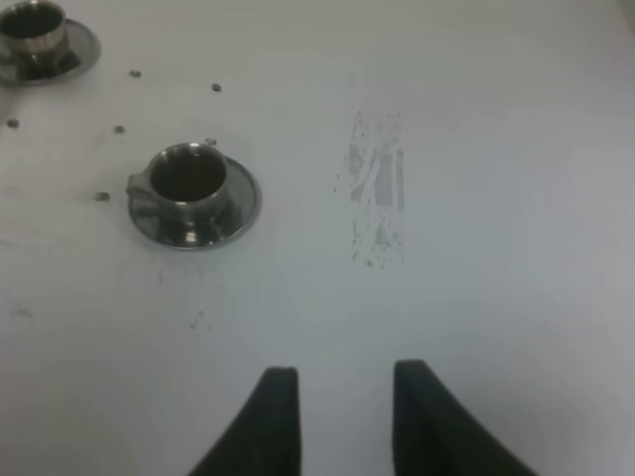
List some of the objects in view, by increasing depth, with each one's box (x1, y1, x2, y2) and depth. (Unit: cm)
metal cup: [127, 143, 229, 225]; 43.7 cm
metal saucer: [128, 158, 261, 250]; 45.1 cm
metal cup: [0, 0, 69, 75]; 52.9 cm
metal saucer: [0, 20, 100, 87]; 54.9 cm

